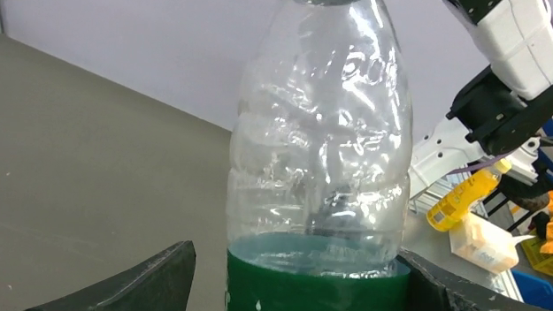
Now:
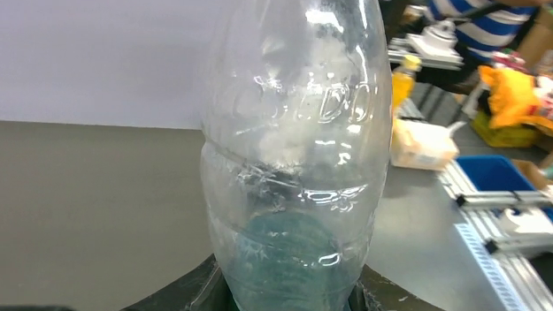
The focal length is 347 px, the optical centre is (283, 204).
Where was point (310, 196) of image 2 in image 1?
moved
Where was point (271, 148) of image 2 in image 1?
moved
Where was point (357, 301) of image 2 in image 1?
on the gripper
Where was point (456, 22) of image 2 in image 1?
[541, 142]
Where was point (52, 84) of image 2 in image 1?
[189, 77]
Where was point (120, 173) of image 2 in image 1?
[216, 169]
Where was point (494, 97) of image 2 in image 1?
[552, 223]
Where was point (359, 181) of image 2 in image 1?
moved
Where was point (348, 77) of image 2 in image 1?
moved
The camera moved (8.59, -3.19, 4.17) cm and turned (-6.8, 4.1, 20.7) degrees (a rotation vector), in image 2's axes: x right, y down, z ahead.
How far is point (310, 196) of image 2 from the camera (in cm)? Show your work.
In image 1: it moved, so can't triangulate
Depth ~ 8.1 cm
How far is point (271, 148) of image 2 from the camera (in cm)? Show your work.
In image 1: it moved, so can't triangulate
Depth ~ 7.9 cm
